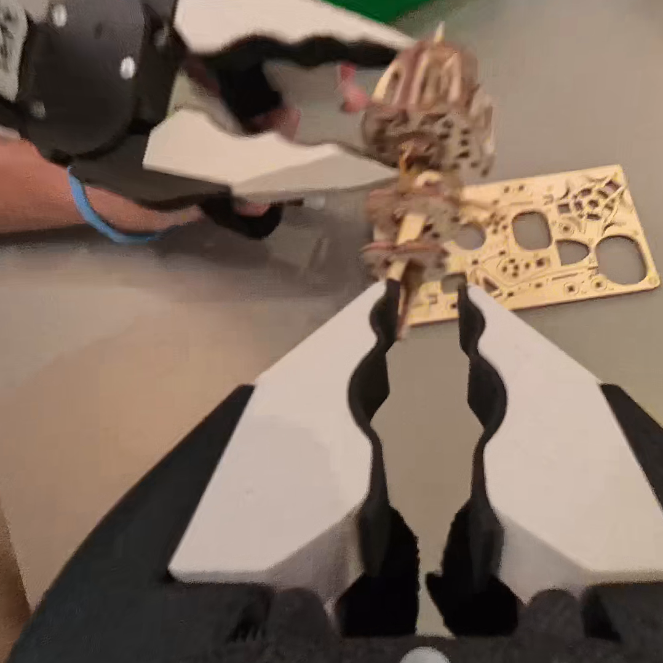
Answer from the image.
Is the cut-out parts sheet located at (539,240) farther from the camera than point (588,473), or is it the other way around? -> cut-out parts sheet located at (539,240)
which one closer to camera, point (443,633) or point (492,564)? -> point (492,564)
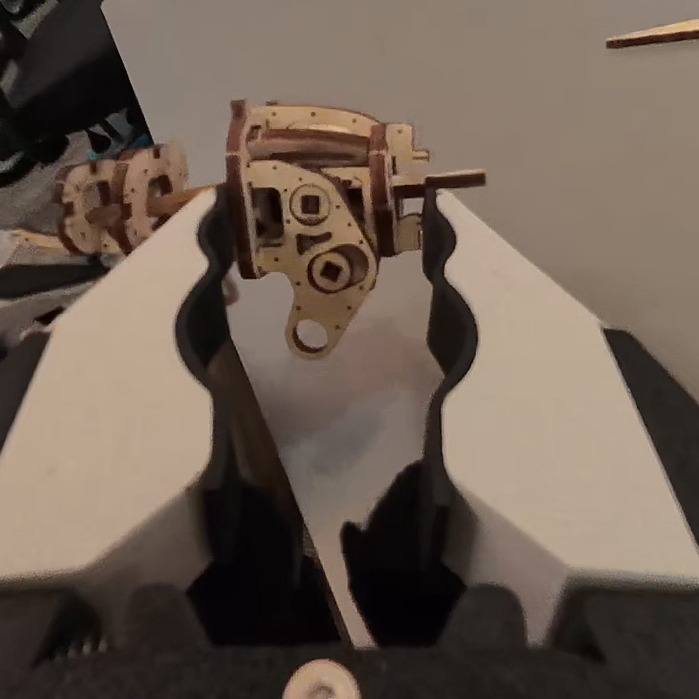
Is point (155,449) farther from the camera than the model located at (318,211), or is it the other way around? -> model located at (318,211)
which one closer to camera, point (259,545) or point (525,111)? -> point (259,545)
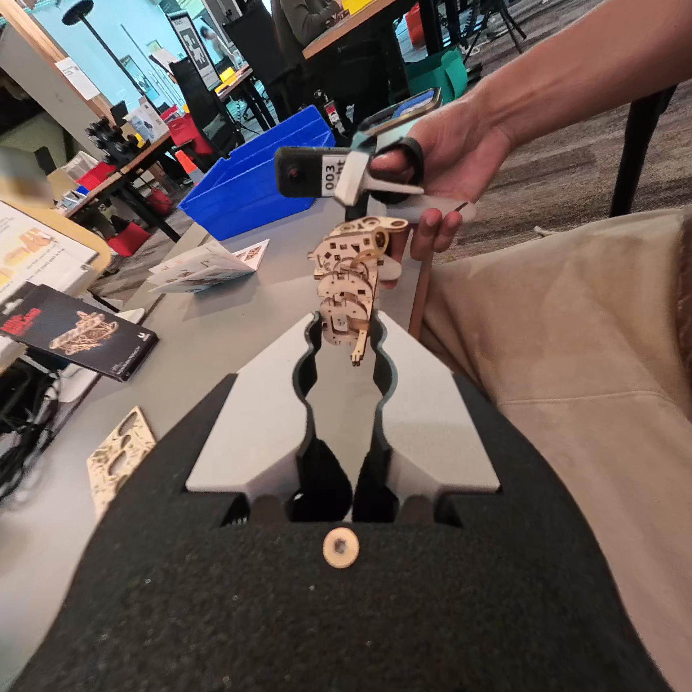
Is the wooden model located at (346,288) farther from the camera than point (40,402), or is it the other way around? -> point (40,402)
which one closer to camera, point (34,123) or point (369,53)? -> point (369,53)
